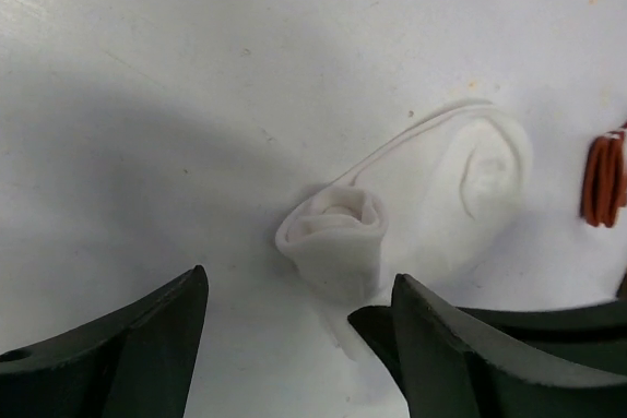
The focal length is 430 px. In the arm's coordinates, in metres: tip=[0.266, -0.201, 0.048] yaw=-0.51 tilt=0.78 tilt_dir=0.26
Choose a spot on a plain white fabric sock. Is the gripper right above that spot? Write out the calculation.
Plain white fabric sock: pixel (425, 203)
Going straight down, the gripper lands at: (247, 244)
Error right in the picture ≈ 0.104 m
Error up in the picture ≈ 0.001 m
Picture right, in the arm's axes = (cos(yaw), sin(yaw)) = (cos(-0.51), sin(-0.51)) = (0.873, -0.488)
Picture up, in the arm's axes = (-sin(yaw), cos(yaw)) = (0.488, 0.873)
Move = error right × picture right + error up × picture up = 0.104 × (0.873, -0.488) + 0.001 × (0.488, 0.873) = (0.091, -0.050) m
New position = tip + move = (0.266, -0.201) + (0.091, -0.050) = (0.357, -0.251) m
Length of the move = √(0.091² + (-0.050)²) = 0.104 m
Lined up (within 0.02 m)? 0.104 ≥ 0.02, so no
